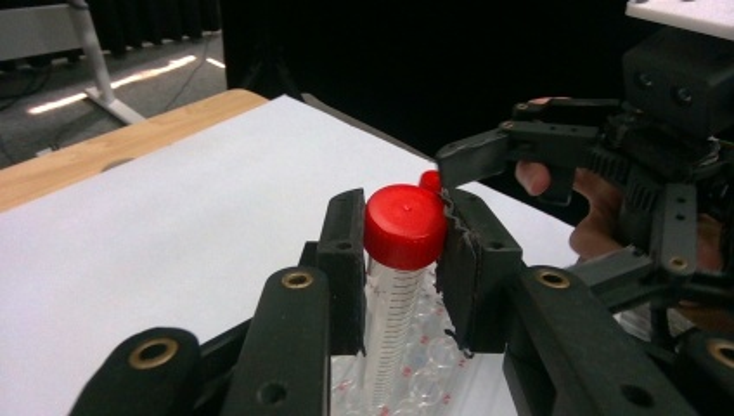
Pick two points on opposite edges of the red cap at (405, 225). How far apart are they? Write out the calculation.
Real span ≈ 2.0 cm
Endpoints: (405, 184), (405, 269)
Span in pixels = 269 − 184 = 85 px
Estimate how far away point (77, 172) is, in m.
0.411
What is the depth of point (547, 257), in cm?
38.8
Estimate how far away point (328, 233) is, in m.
0.076
